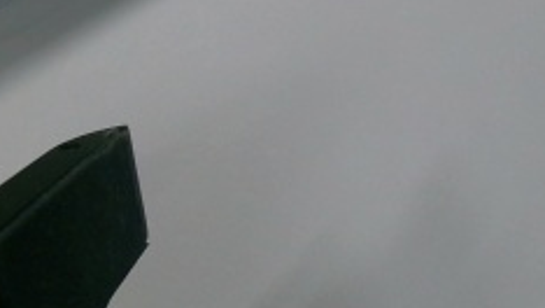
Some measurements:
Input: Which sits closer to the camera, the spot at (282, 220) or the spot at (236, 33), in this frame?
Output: The spot at (282, 220).
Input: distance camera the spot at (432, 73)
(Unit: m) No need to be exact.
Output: 0.19 meters.
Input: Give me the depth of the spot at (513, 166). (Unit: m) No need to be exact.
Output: 0.16 meters.
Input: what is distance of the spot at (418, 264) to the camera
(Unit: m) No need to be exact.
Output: 0.15 meters.
